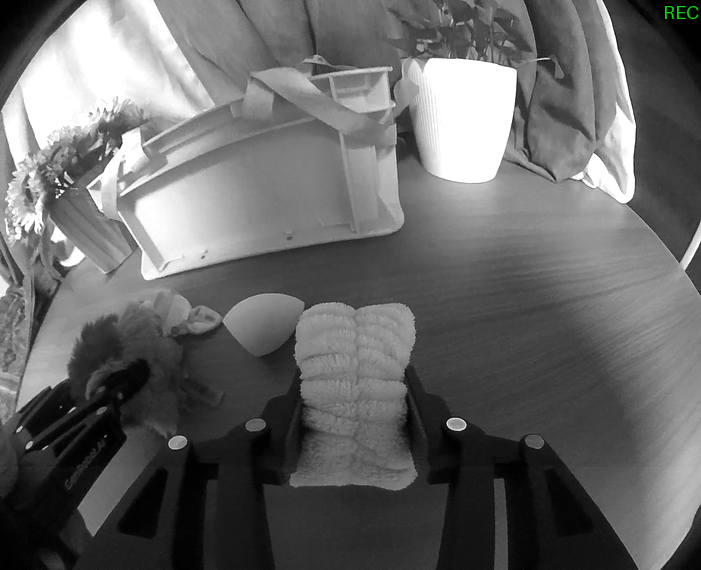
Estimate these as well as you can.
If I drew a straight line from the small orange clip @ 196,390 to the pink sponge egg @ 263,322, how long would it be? about 7.6 centimetres
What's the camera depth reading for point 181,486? about 4.7 centimetres
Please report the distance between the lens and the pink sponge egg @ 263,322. about 15.4 centimetres
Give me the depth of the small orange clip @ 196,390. about 15.9 centimetres
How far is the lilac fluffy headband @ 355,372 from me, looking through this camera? about 9.7 centimetres
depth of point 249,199 about 19.9 centimetres
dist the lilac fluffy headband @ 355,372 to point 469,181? about 29.4 centimetres
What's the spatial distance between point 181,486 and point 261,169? about 19.9 centimetres
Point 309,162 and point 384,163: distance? about 5.9 centimetres
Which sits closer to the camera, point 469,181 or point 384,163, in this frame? point 384,163
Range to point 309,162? about 17.7 centimetres
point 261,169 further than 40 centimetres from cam no
